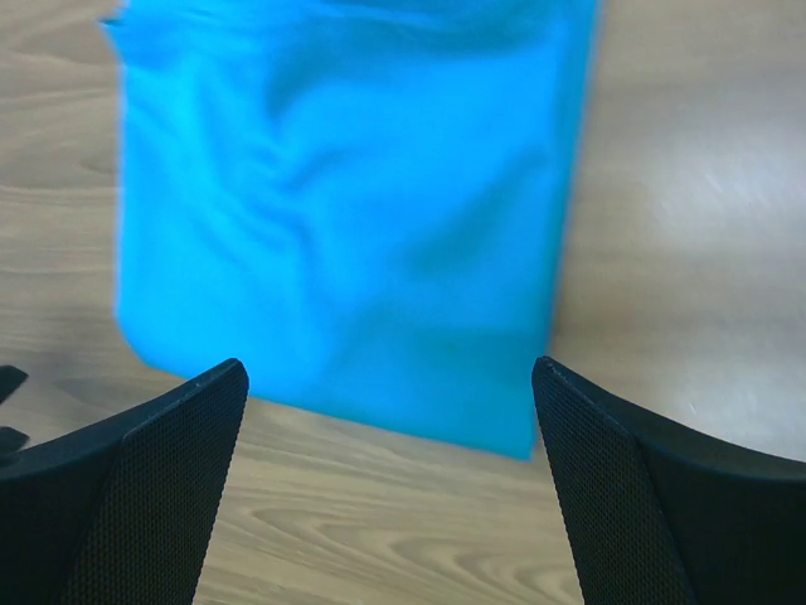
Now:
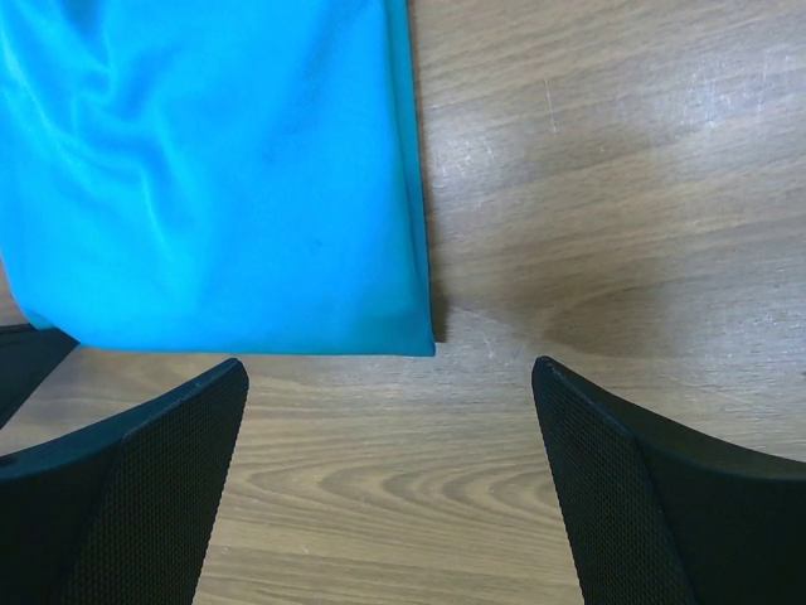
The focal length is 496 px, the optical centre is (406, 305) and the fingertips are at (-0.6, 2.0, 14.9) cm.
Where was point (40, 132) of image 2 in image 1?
[192, 182]
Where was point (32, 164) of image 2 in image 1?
[173, 207]
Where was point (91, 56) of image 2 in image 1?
[264, 136]
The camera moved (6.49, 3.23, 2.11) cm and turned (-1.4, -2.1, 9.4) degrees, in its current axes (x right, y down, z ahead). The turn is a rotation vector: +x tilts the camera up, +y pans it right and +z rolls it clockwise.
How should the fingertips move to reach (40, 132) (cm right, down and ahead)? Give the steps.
Match in image 1: (192, 182)
Lens distortion: small
Without the rotation = (192, 182) rotated by (1.4, 2.1, -9.4) degrees = (194, 206)
Parallax in x = 194 − 40 = 154 px
Pixels from centre = 194 − 406 = -212 px
Depth = (focal length × move right − pixels from centre × move ahead) ÷ parallax = (496 × 6.49 − (-212) × 2.11) ÷ 154 = (3219.04 − (-447.32)) ÷ 154 = 3666.36 ÷ 154 = 23.8 cm
Right of the camera ≈ -17.8 cm
Down from the camera ≈ -8.4 cm
Offset = (right, down, depth) − fingertips = (-17.8, -8.4, 23.8) − (-0.6, 2.0, 14.9) = (-17.2, -10.4, 8.9) cm
Would the fingertips close on that exact spot? no
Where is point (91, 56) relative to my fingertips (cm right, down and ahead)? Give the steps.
Match in image 1: (264, 136)
Lens distortion: small
Without the rotation = (264, 136) rotated by (1.4, 2.1, -9.4) degrees = (256, 148)
Parallax in x = 256 − 91 = 165 px
Pixels from centre = 256 − 406 = -150 px
Depth = (focal length × move right − pixels from centre × move ahead) ÷ parallax = (496 × 6.49 − (-150) × 2.11) ÷ 165 = (3219.04 − (-316.5)) ÷ 165 = 3535.54 ÷ 165 = 21.4 cm
Right of the camera ≈ -13.8 cm
Down from the camera ≈ -10.9 cm
Offset = (right, down, depth) − fingertips = (-13.8, -10.9, 21.4) − (-0.6, 2.0, 14.9) = (-13.2, -12.9, 6.5) cm
Would the fingertips close on that exact spot? no
